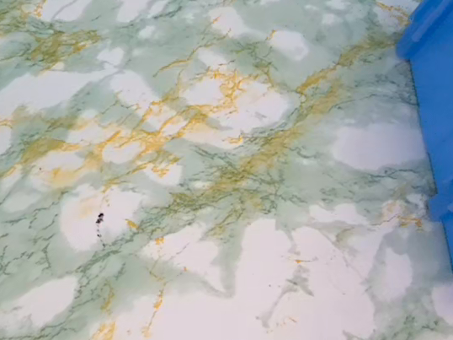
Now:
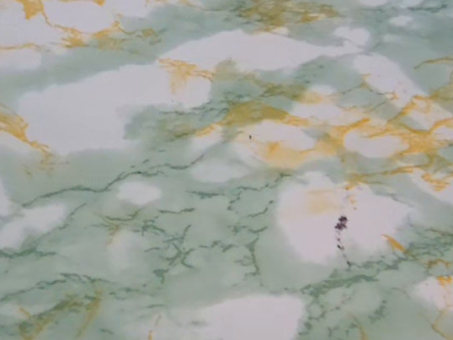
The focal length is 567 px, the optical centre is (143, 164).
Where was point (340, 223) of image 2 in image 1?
[99, 218]
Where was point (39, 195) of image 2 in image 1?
out of view
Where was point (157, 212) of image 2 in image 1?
out of view
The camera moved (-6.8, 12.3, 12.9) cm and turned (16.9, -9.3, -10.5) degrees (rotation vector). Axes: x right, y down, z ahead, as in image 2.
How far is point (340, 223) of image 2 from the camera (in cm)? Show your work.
In image 1: (99, 218)
Lens distortion: small
Corrected for the turn = (99, 218) rotated by (-16.9, 9.3, 10.5) degrees = (166, 395)
Disparity in x = 166 - 340 = -174 px
Pixels from centre = 166 - 143 = 23 px
Depth = (focal length · move right - pixels from centre · move ahead) / disparity = (567 · (-6.8) - 23 · 12.9) / (-174) = (-3855.6 - 296.7) / (-174) = -4152.3 / (-174) = 23.9 cm
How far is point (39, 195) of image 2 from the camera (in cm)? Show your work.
In image 1: out of view, so can't triangulate
Depth ≈ 22.8 cm
